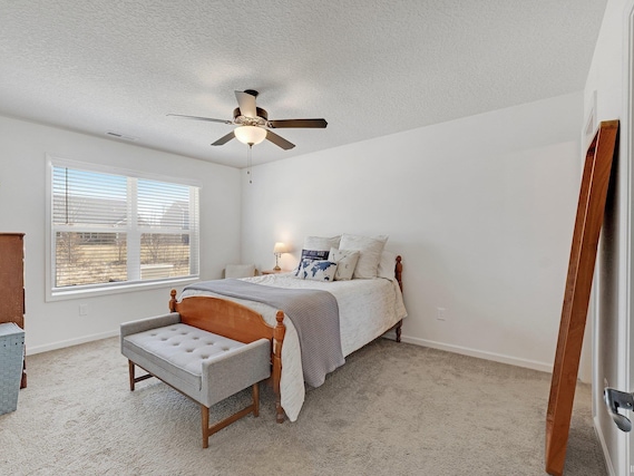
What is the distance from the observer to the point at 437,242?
3.57m

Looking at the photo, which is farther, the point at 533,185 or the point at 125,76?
the point at 533,185

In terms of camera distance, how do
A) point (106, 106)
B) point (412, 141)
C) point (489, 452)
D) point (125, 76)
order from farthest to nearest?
point (412, 141) → point (106, 106) → point (125, 76) → point (489, 452)

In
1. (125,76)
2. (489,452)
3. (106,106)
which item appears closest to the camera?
(489,452)

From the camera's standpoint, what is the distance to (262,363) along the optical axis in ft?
6.88

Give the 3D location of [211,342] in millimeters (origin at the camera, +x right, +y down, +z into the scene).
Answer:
(-802, 788, 2317)

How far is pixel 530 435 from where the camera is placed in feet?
6.71

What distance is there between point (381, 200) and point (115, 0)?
10.2 ft

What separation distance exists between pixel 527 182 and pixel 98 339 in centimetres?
499

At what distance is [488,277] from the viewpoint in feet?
10.8

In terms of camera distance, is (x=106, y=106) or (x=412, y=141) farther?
(x=412, y=141)

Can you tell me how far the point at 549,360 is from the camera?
3.00 meters

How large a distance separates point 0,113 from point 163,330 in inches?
108

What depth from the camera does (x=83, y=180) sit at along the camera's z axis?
3622 mm

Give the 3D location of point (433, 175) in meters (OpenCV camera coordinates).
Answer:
(1.31, -0.70, 3.60)

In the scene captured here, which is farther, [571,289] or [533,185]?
[533,185]

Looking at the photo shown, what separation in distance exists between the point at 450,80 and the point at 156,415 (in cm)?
338

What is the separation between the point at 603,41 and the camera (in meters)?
1.93

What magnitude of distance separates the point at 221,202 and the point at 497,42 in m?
4.19

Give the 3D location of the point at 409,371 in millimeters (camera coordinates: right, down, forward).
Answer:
(849, 1241, 2957)

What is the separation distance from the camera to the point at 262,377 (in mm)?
2106

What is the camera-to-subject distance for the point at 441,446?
1925 mm

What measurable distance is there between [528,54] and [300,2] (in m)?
1.65
